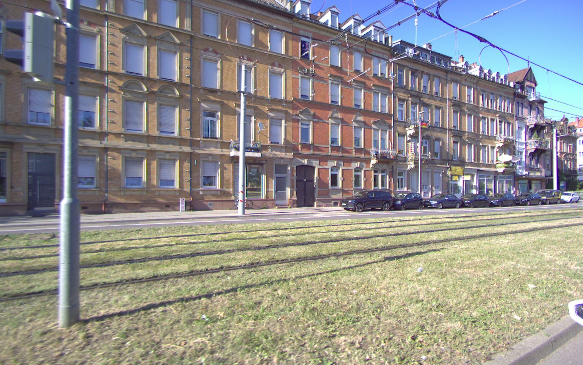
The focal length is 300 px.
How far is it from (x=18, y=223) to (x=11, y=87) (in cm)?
849

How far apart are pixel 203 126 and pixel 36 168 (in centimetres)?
1027

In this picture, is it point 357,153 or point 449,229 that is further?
point 357,153

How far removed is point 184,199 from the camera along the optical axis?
21446 millimetres

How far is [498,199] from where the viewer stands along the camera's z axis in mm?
32917

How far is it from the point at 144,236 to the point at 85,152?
47.1ft

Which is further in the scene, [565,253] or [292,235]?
[292,235]

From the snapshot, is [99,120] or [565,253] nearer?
[565,253]

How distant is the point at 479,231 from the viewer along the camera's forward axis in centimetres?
962

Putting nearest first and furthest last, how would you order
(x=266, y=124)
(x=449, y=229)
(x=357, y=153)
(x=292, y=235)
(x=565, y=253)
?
1. (x=565, y=253)
2. (x=292, y=235)
3. (x=449, y=229)
4. (x=266, y=124)
5. (x=357, y=153)

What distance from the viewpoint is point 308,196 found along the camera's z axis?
26960 mm

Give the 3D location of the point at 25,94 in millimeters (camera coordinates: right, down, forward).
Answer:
(-15727, -5067, 17522)

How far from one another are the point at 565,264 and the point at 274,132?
21.8 metres

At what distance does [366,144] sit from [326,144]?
4.81 metres

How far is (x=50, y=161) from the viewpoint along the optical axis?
59.5 feet

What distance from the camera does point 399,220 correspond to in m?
12.7

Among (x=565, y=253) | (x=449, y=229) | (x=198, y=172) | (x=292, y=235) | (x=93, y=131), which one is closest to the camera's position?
(x=565, y=253)

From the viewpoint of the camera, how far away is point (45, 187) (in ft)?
59.1

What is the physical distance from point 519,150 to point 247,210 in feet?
145

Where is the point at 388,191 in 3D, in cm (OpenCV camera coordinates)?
(998, 71, 3142)

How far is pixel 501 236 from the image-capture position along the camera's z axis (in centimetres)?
843

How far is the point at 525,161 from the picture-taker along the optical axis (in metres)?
45.4

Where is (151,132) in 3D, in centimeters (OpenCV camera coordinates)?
(-975, -341, 2042)
